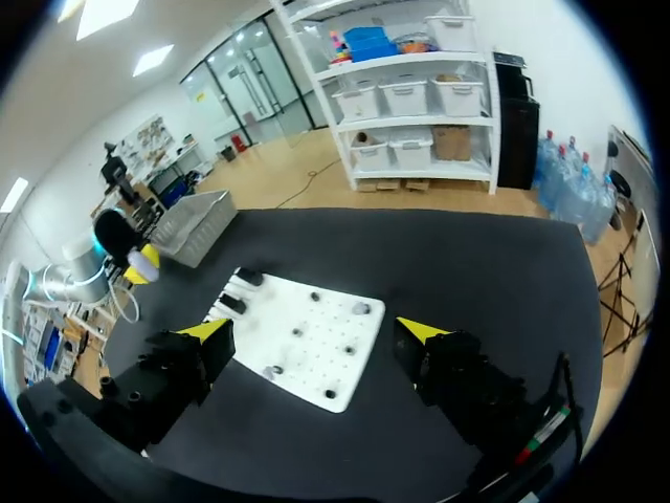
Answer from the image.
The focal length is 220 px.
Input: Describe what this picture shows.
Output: A wide-angle view from an open gripper with yellow-tipped jaws shows a white board with holes and small pegs on a black tabletop, with a basket, a robot arm and storage shelves in the room beyond.
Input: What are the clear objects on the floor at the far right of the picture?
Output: Large plastic water bottles
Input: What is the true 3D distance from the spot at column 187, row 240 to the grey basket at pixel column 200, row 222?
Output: 5.7 cm
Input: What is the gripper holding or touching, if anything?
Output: The gripper isn't holding anything; its jaws are open.
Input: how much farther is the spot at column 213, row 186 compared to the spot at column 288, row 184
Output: 100.0 cm
